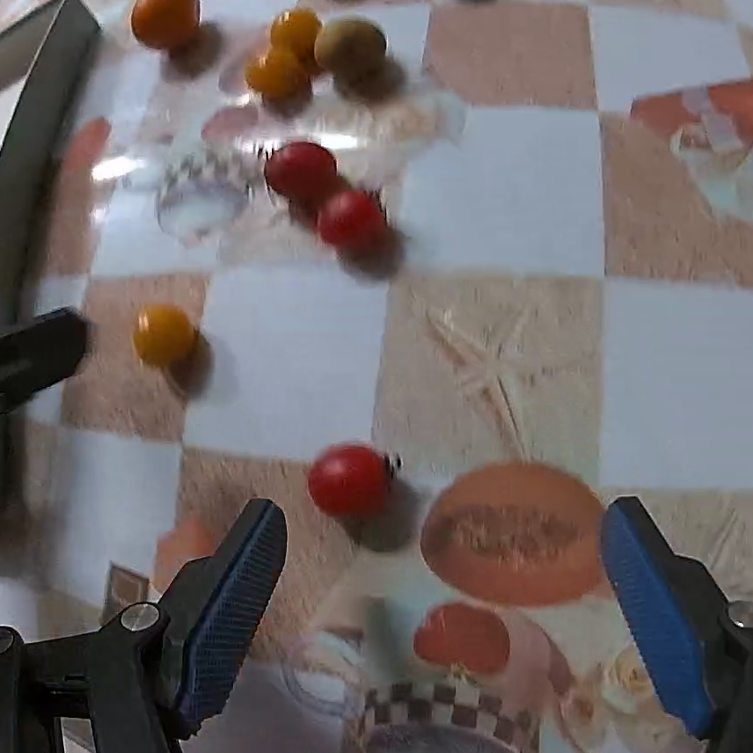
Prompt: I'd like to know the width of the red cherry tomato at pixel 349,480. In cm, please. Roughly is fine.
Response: 2

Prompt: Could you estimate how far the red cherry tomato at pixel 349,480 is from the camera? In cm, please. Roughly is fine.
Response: 14

